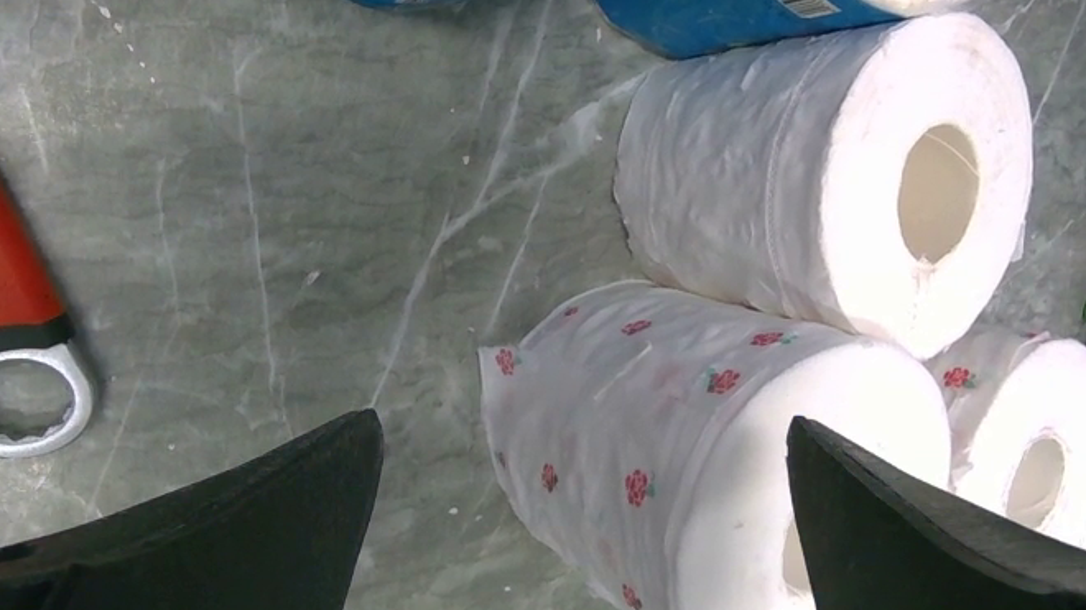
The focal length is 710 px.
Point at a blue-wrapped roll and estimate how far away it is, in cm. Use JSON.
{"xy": [701, 0], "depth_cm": 21.4}
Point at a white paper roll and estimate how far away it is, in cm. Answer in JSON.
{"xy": [644, 398], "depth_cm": 19.5}
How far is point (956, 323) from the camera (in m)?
0.229
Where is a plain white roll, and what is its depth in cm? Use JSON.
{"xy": [828, 153], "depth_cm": 18.5}
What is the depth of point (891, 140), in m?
0.195
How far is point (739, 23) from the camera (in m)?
0.216
